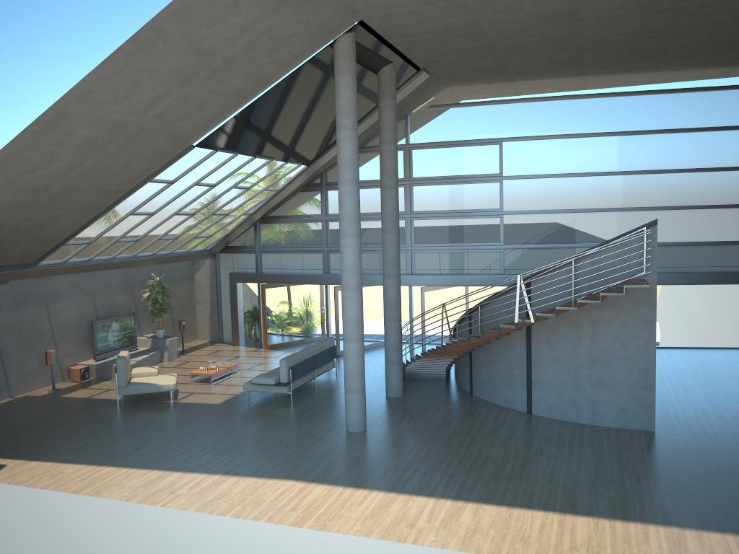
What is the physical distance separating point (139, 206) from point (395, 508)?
849 cm

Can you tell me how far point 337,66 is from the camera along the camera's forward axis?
10.9 m

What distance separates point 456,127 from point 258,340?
932 centimetres

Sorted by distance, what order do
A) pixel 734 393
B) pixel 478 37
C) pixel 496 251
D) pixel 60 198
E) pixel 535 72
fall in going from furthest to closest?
pixel 496 251, pixel 535 72, pixel 734 393, pixel 478 37, pixel 60 198

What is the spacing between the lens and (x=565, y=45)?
503 inches

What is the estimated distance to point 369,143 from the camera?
17.5 metres

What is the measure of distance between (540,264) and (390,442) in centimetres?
758

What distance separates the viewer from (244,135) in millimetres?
12717

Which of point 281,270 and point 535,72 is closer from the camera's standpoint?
point 535,72

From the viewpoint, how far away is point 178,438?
11.3 m

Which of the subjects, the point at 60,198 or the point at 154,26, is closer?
the point at 154,26

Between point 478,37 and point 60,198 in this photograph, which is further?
point 478,37

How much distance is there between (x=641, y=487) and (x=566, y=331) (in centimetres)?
335

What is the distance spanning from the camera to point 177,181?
13203 mm

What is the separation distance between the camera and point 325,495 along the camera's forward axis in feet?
28.9

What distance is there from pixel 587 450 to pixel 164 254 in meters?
12.2

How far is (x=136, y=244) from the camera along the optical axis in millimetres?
15709

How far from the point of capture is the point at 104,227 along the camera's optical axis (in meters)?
13.6

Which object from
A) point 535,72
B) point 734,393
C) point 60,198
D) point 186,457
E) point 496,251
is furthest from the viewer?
point 496,251

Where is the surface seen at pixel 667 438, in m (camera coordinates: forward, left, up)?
(10.62, -4.94, -2.69)

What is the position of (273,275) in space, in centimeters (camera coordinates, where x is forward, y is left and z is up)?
(1890, 284, 3)

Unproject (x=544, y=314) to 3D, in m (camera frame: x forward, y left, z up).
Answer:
(10.50, -2.87, -0.61)

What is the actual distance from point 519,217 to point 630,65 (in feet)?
14.2
